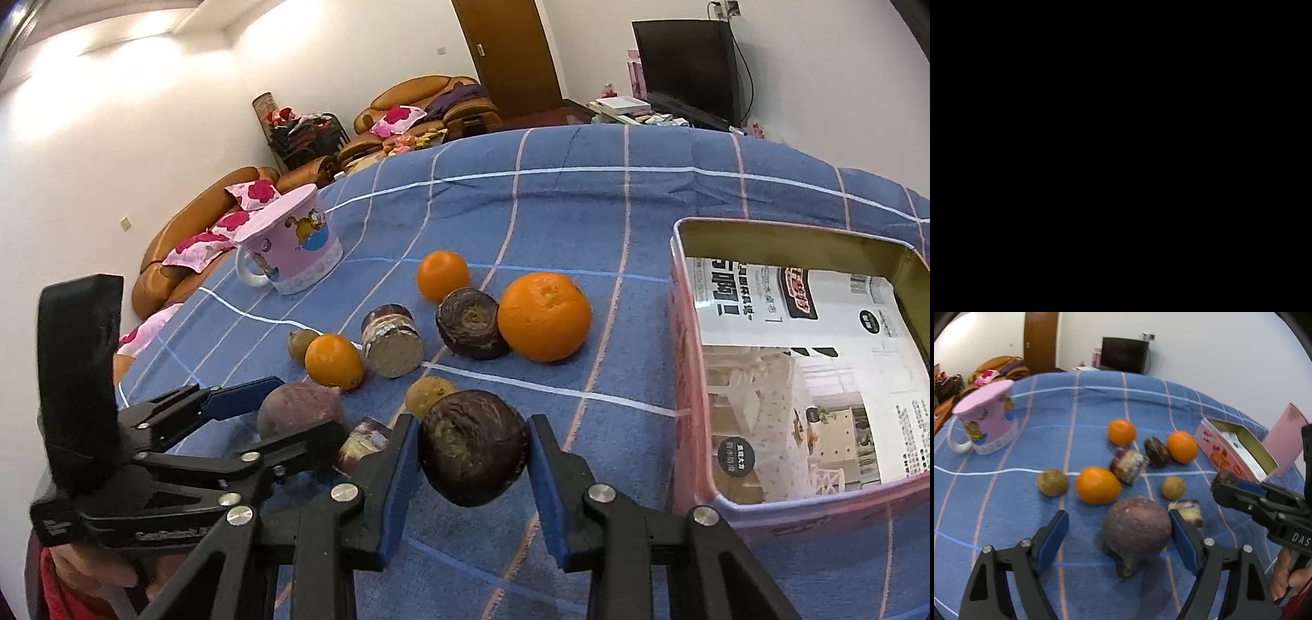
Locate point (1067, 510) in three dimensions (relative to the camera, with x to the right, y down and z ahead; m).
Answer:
(-0.050, 0.040, 0.126)

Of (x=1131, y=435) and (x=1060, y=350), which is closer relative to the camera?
(x=1131, y=435)

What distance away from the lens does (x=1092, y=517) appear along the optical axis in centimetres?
12.7

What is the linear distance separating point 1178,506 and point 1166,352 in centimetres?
158.3

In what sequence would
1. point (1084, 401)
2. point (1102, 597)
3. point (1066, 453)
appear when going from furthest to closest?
point (1084, 401) > point (1066, 453) > point (1102, 597)

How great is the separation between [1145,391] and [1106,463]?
182 millimetres

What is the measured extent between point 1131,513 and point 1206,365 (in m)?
1.402

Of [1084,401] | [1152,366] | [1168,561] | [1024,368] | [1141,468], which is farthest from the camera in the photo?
[1024,368]

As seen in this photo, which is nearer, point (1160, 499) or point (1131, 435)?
point (1160, 499)

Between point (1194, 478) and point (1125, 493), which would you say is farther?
point (1194, 478)

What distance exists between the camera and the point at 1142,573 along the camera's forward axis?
98 millimetres

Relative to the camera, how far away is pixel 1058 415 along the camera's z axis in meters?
0.224

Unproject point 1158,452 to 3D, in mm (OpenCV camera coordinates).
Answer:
(40, -16, 169)

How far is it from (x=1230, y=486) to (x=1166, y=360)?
5.068 feet

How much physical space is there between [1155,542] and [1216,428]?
0.981 feet

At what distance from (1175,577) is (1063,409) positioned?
0.281m

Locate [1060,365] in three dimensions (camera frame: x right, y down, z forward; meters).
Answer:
(-1.623, -2.704, 3.070)

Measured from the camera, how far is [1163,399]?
273 mm

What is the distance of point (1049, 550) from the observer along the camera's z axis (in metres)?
0.067

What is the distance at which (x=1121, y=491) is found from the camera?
0.502 feet

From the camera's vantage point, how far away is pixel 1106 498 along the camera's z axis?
12.7cm

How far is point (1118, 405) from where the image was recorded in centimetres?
25.5

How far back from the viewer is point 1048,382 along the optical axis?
0.231 metres
